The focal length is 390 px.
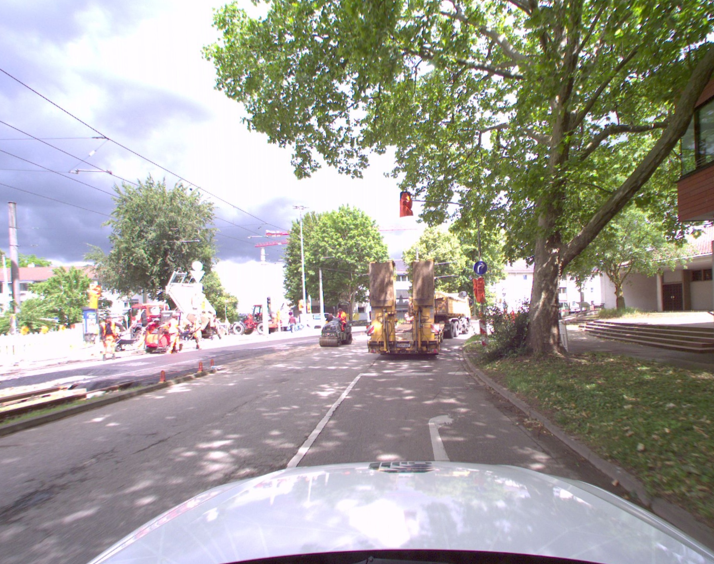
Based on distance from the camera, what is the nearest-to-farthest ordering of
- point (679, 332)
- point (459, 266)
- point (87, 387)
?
point (87, 387) → point (679, 332) → point (459, 266)

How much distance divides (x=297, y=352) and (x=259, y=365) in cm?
429

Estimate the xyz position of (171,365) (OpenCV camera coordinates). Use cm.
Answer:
(-632, 290, 1385)

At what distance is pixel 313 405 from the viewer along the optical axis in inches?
269

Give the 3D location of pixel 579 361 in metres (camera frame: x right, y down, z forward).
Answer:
(5.22, 1.83, 8.46)

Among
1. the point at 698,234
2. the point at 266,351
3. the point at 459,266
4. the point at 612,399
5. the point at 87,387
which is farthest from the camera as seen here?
the point at 459,266

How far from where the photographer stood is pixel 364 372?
10665mm

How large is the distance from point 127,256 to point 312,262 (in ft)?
67.4

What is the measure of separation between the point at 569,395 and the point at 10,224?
100 ft

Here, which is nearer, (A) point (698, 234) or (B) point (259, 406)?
(B) point (259, 406)

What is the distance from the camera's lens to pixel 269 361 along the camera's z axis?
45.7ft

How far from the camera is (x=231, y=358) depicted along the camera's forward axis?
51.0ft

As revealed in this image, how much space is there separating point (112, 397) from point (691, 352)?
48.2 ft

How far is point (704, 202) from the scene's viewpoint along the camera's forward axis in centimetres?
1042

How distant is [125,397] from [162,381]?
4.36 feet

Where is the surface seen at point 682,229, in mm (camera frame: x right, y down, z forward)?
(12566, -2006, 13951)

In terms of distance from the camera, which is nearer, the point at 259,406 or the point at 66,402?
the point at 259,406

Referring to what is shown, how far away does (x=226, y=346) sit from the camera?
74.5 feet

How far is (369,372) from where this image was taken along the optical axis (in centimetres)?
1058

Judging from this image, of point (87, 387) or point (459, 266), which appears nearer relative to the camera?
point (87, 387)

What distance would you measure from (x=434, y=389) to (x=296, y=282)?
4418 cm

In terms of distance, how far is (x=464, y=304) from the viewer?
28135mm

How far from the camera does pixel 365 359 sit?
1377 cm
